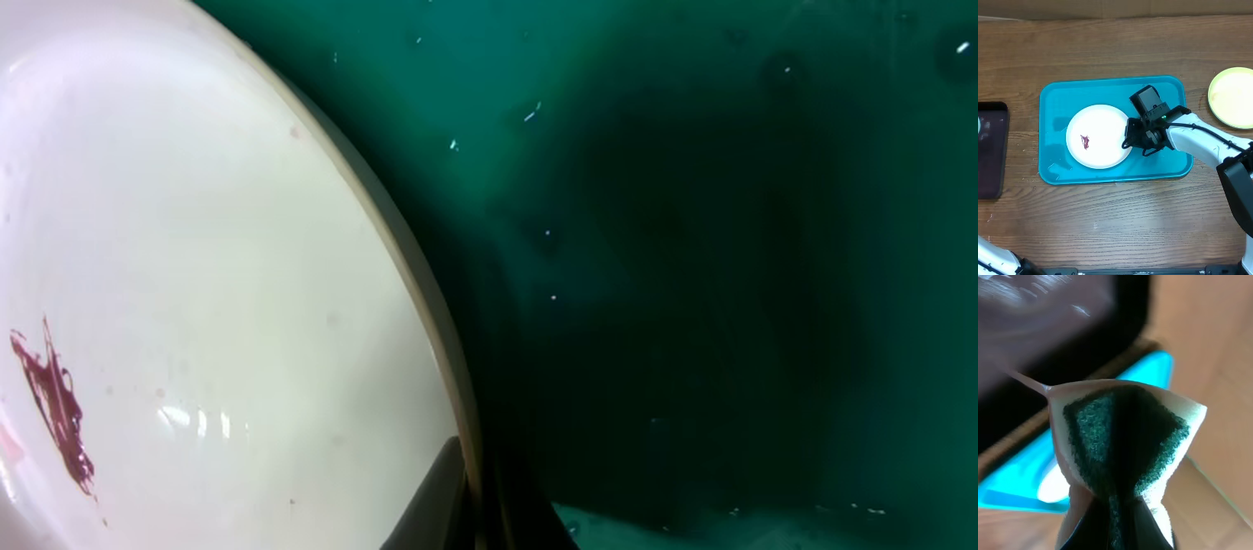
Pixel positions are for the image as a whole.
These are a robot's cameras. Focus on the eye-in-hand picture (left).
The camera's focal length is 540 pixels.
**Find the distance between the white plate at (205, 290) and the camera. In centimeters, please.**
11.2 cm.

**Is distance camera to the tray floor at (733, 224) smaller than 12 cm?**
Yes.

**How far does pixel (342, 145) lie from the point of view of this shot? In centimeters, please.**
9.2 cm.

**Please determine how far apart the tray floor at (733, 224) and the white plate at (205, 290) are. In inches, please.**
4.0 in.

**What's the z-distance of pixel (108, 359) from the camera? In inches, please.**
5.1 in.

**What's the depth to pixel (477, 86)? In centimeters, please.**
8.5 cm.

